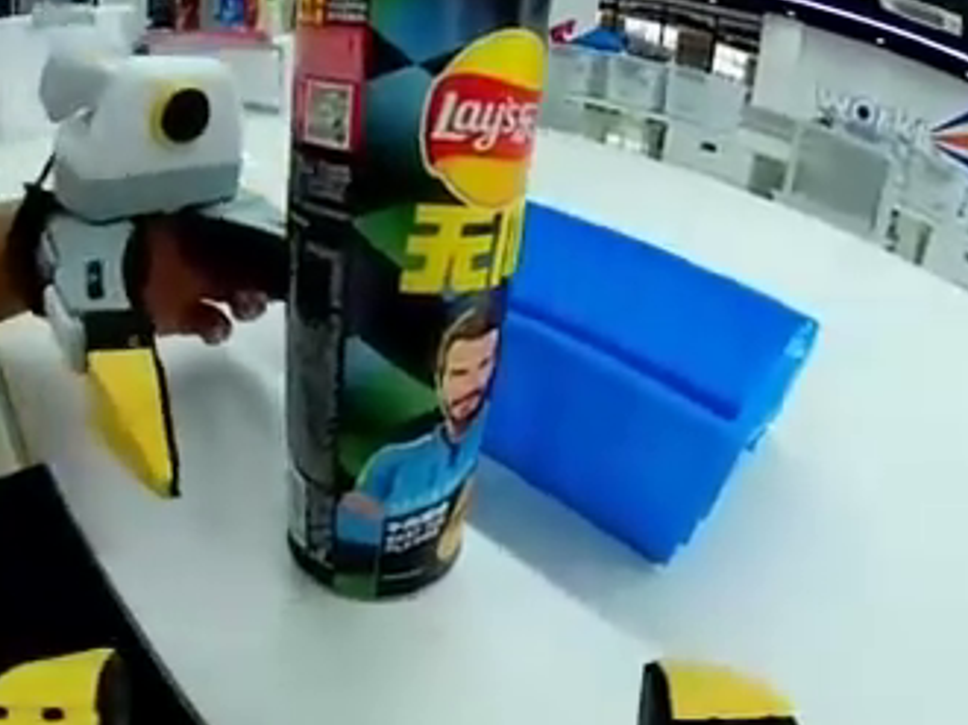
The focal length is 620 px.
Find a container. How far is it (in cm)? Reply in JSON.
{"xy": [423, 7], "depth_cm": 11.7}
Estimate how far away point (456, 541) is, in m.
0.214
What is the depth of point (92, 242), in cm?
21.3
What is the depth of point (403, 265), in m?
0.148
